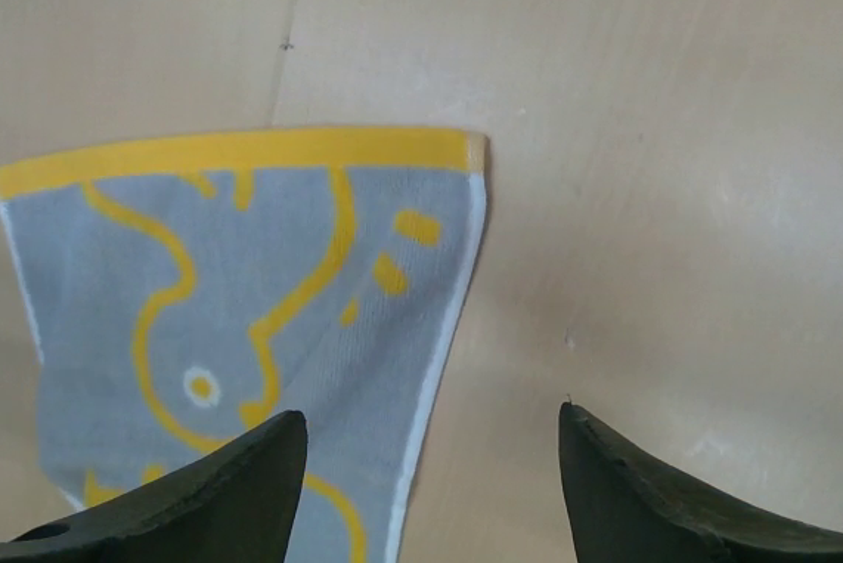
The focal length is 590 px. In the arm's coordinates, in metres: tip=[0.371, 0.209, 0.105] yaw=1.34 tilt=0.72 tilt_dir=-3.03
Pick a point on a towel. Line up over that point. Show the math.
Towel: pixel (223, 281)
Where the gripper would land: (494, 357)
Offset right in the image ≈ -0.113 m
Offset up in the image ≈ 0.028 m
Image right, in the arm's axes = (cos(yaw), sin(yaw)) = (cos(1.34), sin(1.34)) = (0.229, 0.973)
Image up, in the arm's axes = (-sin(yaw), cos(yaw)) = (-0.973, 0.229)
Move = offset right · image right + offset up · image up = -0.113 · (0.229, 0.973) + 0.028 · (-0.973, 0.229) = (-0.053, -0.104) m
Goal = tip + move = (0.371, 0.209) + (-0.053, -0.104) = (0.318, 0.105) m
Distance to move = √((-0.053)² + (-0.104)²) = 0.117 m
Lined up to begin with (within 0.02 m)? 0.117 ≥ 0.02, so no
